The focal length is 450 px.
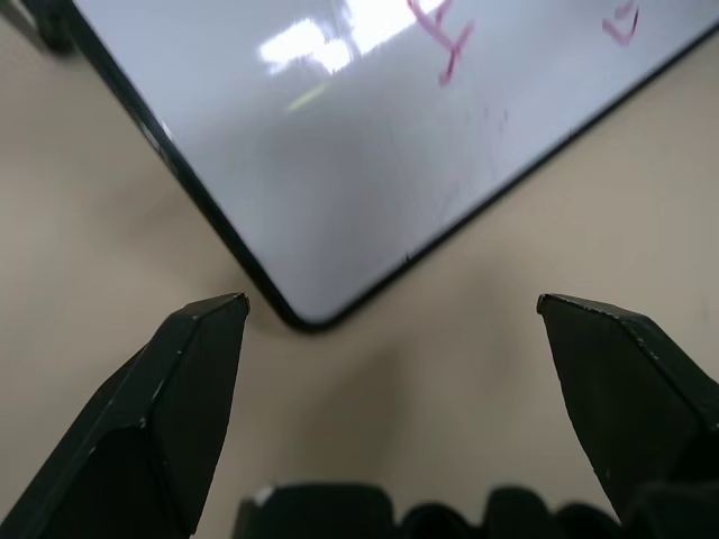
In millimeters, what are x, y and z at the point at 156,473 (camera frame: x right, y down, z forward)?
(-28, 29, 62)

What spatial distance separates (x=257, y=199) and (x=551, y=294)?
77 millimetres

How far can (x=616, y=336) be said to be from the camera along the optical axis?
0.07 metres

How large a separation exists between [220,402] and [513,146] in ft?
0.41

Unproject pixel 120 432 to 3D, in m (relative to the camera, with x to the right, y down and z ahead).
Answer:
(-0.031, 0.021, 0.058)

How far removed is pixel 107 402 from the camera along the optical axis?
0.06 m

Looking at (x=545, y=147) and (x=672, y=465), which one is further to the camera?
(x=545, y=147)

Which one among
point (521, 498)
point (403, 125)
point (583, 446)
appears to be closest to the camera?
point (521, 498)

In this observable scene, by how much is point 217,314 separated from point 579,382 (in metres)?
0.07

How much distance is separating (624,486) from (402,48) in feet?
0.40

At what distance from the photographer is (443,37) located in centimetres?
13.6

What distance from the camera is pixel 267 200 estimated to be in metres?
0.12

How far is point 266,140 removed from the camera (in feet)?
0.39

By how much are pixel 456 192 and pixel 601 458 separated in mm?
88

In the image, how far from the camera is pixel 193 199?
114 millimetres

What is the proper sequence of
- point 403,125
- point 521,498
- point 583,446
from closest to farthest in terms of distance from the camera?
point 521,498 < point 583,446 < point 403,125

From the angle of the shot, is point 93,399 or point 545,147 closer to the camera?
point 93,399

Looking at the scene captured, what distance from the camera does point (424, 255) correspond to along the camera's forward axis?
0.467 ft

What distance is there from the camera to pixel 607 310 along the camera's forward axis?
0.08 metres

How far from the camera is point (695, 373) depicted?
65 mm

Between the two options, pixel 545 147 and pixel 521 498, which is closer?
pixel 521 498

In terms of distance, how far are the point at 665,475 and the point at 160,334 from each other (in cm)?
8.0

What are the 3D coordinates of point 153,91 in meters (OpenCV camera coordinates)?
(-0.050, -0.044, 0.106)
